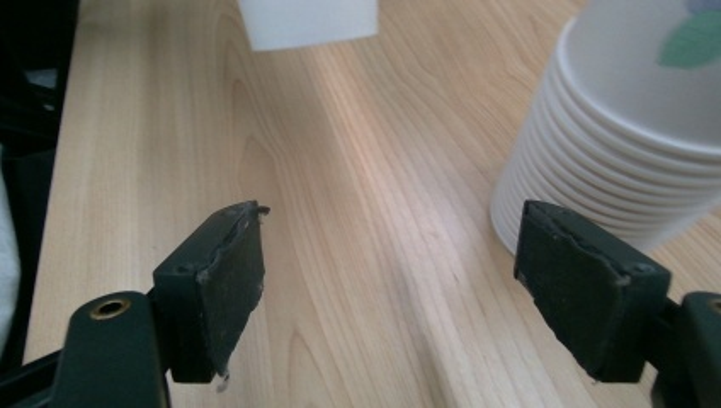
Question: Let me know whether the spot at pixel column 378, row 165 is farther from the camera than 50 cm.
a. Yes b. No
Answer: b

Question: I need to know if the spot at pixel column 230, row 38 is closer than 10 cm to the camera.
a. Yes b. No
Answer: b

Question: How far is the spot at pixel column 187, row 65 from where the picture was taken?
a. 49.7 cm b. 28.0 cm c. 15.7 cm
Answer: b

